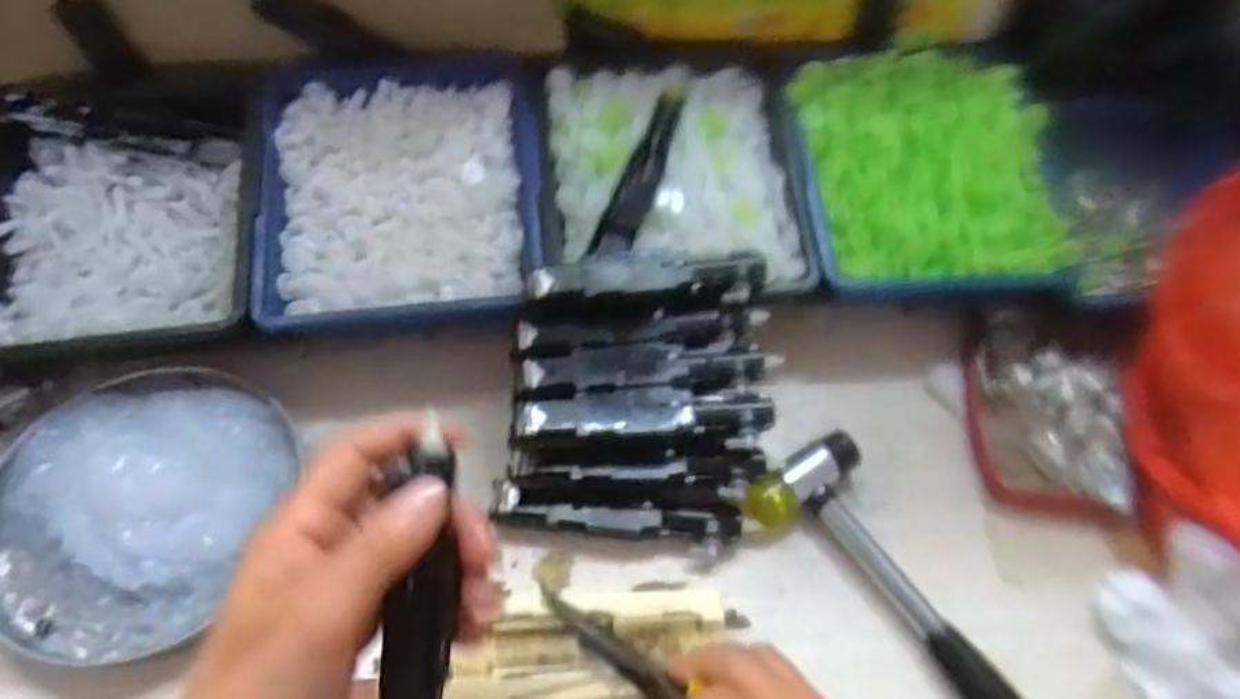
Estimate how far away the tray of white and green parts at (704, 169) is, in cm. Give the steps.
Edge pixels: (554, 180), (789, 180)
Real size ≈ 13.2 cm
Size in the image = 789 − 554 = 235 px
Focal length ≈ 820 px
Distance from the camera = focal length × real size ÷ size in the image = 820 × 13.2 ÷ 235 = 46.1 cm
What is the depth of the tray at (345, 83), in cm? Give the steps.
Edge pixels: (257, 189), (542, 189)
Real size ≈ 15.8 cm
Size in the image = 542 − 257 = 285 px
Distance from the camera = focal length × real size ÷ size in the image = 820 × 15.8 ÷ 285 = 45.5 cm
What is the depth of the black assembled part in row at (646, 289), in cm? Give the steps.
Edge pixels: (526, 296), (766, 272)
Real size ≈ 12.0 cm
Size in the image = √((766 − 526)² + (296 − 272)²) = 241 px
Distance from the camera = focal length × real size ÷ size in the image = 820 × 12.0 ÷ 241 = 40.8 cm
